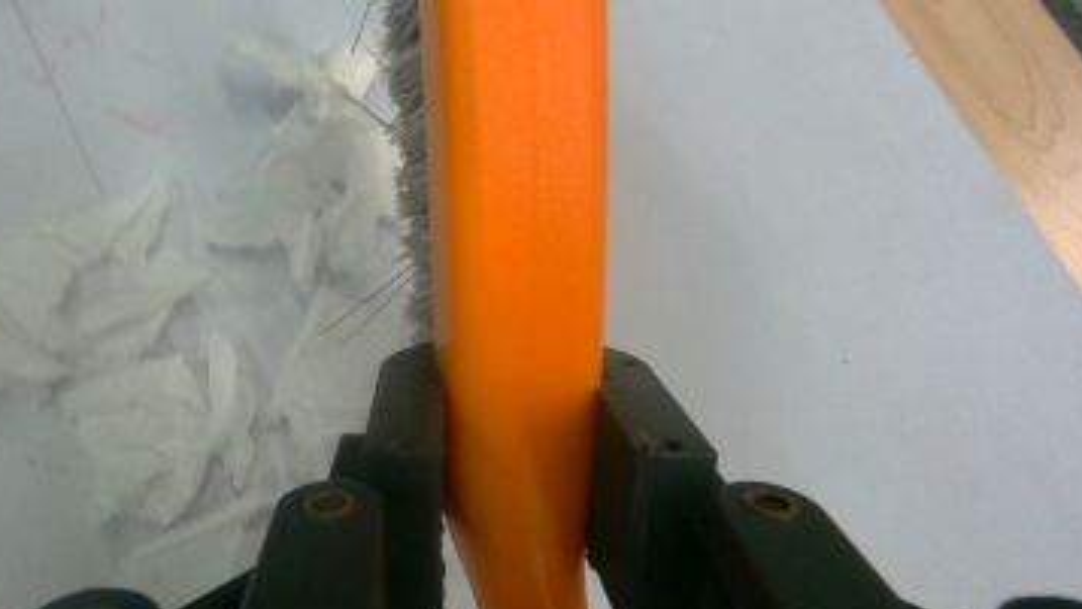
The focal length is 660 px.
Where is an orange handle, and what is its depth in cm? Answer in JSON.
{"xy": [510, 53], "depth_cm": 8.0}
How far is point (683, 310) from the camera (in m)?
0.224
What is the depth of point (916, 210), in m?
0.243
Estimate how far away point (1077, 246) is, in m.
0.274
